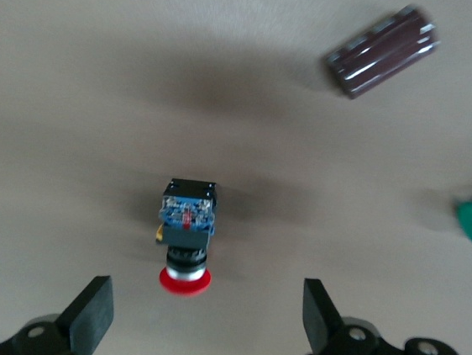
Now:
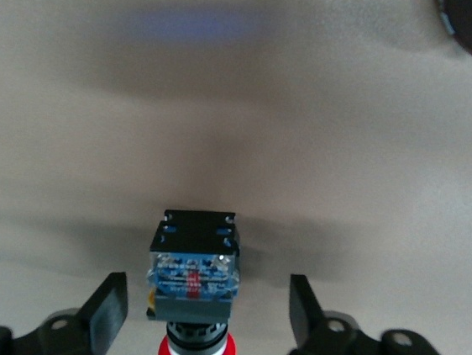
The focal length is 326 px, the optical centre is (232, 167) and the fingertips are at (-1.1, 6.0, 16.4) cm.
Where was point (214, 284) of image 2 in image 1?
[199, 219]
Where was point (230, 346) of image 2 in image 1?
[207, 274]
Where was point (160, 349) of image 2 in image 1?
[161, 272]
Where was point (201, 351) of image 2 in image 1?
[188, 268]
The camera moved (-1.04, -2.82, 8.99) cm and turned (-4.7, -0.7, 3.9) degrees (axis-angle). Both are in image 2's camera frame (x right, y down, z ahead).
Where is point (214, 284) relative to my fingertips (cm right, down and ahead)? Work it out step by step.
Same point in image 1: (199, 219)
Lens distortion: small
With the camera's turn undone = (199, 219) rotated by (4.7, 0.7, -3.9) degrees = (206, 194)
Disparity in y = 194 − 284 = -90 px
Pixels from centre = 194 − 167 = 27 px
Depth = (focal length × move down − pixels from centre × move ahead) / disparity = (326 × (-2.82) − 27 × 8.99) / (-90) = (-919.32 − 242.73) / (-90) = -1162.05 / (-90) = 12.9 cm
Right of the camera = (x − centre x) × depth / focal length = (214 − 232) × 12.9 / 326 = -0.7 cm
Down from the camera = (y − centre y) × depth / focal length = (284 − 167) × 12.9 / 326 = 4.6 cm
Offset = (right, down, depth) − fingertips = (-0.7, 4.6, 12.9) − (-1.1, 6.0, 16.4) = (0.4, -1.4, -3.5) cm
If I closed now, would that point be between the fingertips? maybe
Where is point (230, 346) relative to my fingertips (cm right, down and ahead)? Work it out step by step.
Same point in image 1: (207, 274)
Lens distortion: small
With the camera's turn undone = (207, 274) rotated by (4.7, 0.7, -3.9) degrees = (218, 246)
Disparity in y = 246 − 346 = -100 px
Pixels from centre = 246 − 167 = 79 px
Depth = (focal length × move down − pixels from centre × move ahead) / disparity = (326 × (-2.82) − 79 × 8.99) / (-100) = (-919.32 − 710.21) / (-100) = -1629.53 / (-100) = 16.3 cm
Right of the camera = (x − centre x) × depth / focal length = (230 − 232) × 16.3 / 326 = -0.1 cm
Down from the camera = (y − centre y) × depth / focal length = (346 − 167) × 16.3 / 326 = 9.0 cm
Offset = (right, down, depth) − fingertips = (-0.1, 9.0, 16.3) − (-1.1, 6.0, 16.4) = (1.0, 3.0, -0.1) cm
If I closed now, would that point be between the fingertips? no
